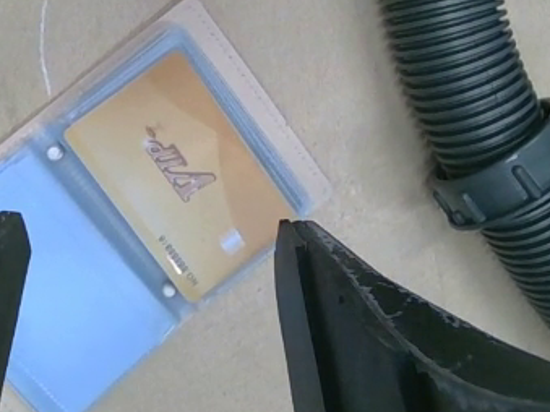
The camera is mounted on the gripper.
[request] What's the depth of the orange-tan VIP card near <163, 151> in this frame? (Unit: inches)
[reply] 10.7
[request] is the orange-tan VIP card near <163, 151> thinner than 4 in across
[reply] yes
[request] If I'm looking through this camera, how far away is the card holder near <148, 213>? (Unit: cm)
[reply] 27.1
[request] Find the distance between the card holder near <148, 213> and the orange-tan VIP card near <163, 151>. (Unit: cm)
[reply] 2.5
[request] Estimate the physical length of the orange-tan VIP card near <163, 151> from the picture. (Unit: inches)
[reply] 3.4
